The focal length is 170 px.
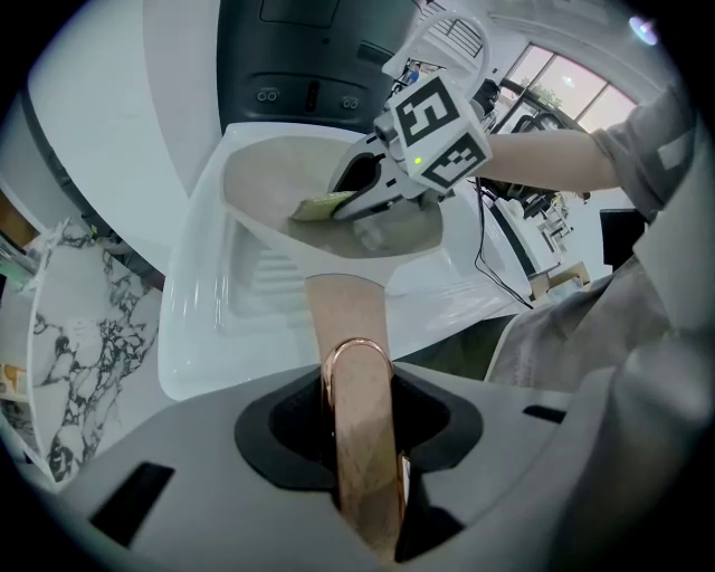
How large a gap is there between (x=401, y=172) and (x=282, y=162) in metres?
0.205

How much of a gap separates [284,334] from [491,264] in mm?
474

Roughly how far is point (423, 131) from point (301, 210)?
16.0cm

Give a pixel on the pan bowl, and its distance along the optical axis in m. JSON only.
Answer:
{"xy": [267, 179], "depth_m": 0.218}

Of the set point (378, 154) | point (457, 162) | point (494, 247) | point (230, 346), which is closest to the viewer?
point (457, 162)

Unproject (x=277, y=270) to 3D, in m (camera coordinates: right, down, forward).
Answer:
(-0.096, -0.015, 0.193)

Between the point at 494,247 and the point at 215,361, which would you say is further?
the point at 494,247

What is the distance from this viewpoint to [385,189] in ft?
0.556

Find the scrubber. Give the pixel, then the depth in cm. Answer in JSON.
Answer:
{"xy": [323, 207], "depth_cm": 20.1}

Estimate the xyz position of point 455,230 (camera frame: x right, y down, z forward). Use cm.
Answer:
(25.2, -13.5, 38.8)

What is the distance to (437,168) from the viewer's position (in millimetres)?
117

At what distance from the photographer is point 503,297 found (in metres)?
0.310

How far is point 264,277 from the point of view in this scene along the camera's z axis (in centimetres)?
18.5

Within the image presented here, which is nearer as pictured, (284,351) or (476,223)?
(284,351)

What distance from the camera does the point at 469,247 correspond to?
379 mm

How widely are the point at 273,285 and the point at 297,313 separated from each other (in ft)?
0.149

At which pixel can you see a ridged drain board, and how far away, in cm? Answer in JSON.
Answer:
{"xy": [263, 274], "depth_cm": 18.6}

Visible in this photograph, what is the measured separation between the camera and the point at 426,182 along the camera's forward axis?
131mm

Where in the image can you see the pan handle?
(348, 324)

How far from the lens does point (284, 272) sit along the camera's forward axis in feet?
0.638

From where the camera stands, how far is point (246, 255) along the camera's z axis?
7.23 inches
